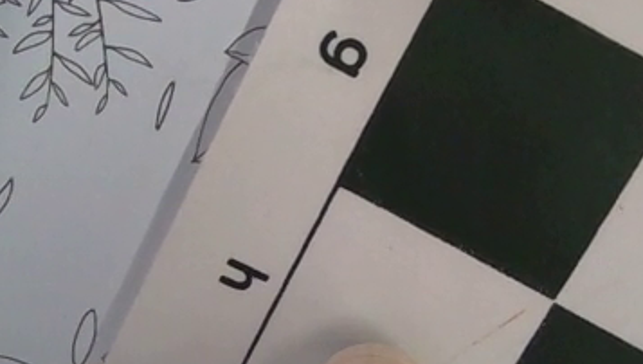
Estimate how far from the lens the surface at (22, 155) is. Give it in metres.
0.125 metres
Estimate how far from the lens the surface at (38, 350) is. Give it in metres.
0.132 metres
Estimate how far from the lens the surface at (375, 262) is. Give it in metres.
0.119 metres
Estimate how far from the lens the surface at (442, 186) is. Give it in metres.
0.115 metres
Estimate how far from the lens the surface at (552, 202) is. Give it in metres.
0.114 metres
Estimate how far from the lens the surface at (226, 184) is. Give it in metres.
0.120 metres
